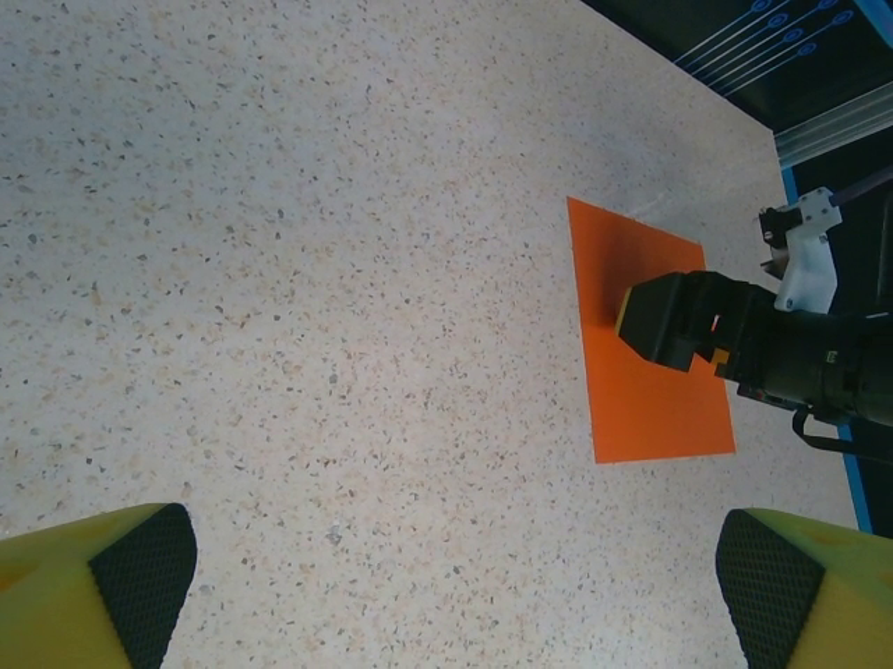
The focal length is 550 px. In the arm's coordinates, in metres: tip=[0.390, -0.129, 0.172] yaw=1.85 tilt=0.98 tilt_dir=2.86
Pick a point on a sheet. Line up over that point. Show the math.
Sheet: at (657, 413)
Where the gripper would land: (202, 514)
Error right in the image ~ 0.323 m
Error up in the image ~ 0.075 m
Image right, in the arm's axes = (cos(yaw), sin(yaw)) = (cos(1.85), sin(1.85)) = (-0.276, 0.961)
Image up, in the arm's axes = (-sin(yaw), cos(yaw)) = (-0.961, -0.276)
Move = error right * image right + error up * image up = 0.323 * (-0.276, 0.961) + 0.075 * (-0.961, -0.276) = (-0.161, 0.290) m
Goal = tip + move = (0.390, -0.129) + (-0.161, 0.290) = (0.229, 0.161) m
Length of the move = sqrt((-0.161)**2 + 0.290**2) = 0.332 m
Lined up already (within 0.02 m)? 0.332 >= 0.02, so no
